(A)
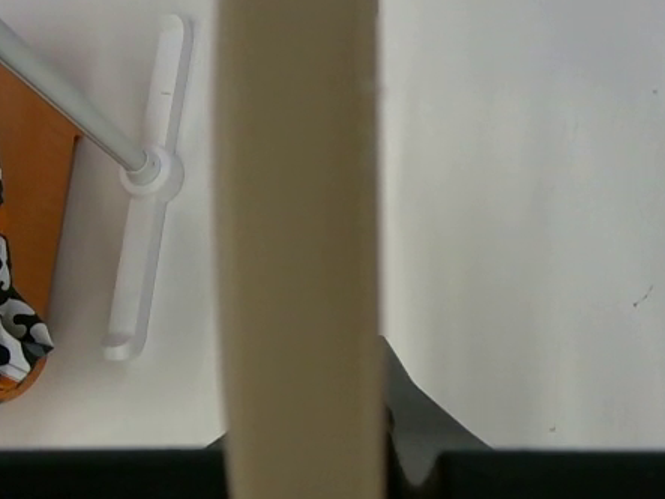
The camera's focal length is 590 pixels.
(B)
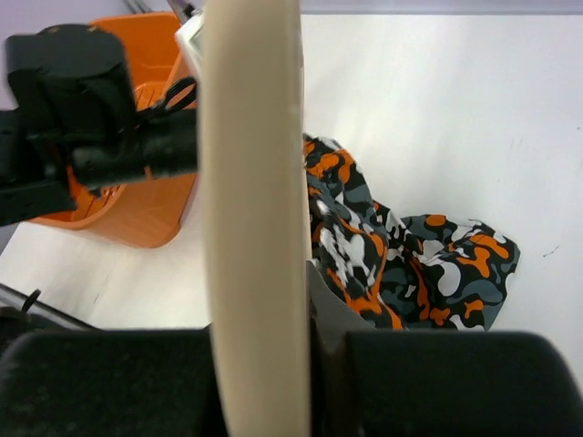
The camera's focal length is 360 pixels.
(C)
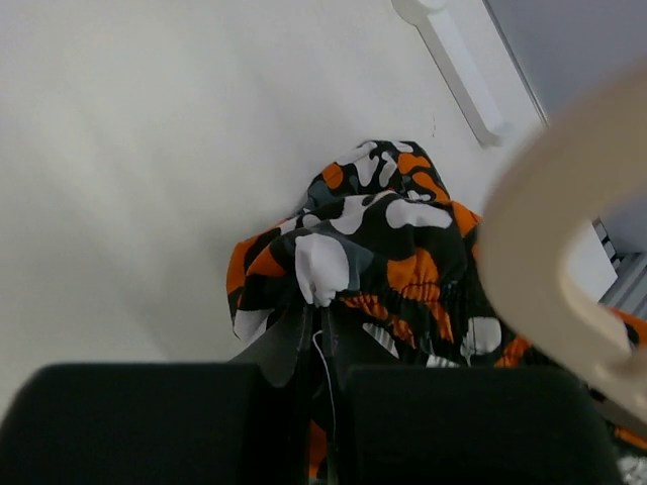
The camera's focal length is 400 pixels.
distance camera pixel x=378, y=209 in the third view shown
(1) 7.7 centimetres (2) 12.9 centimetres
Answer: 2
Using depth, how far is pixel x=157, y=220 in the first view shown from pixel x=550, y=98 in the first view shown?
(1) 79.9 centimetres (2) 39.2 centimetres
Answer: 2
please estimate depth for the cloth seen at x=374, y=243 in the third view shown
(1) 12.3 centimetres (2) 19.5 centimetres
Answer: 1
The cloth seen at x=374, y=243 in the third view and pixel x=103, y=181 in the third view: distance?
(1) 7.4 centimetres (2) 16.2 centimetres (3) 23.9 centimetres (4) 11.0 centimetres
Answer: 3
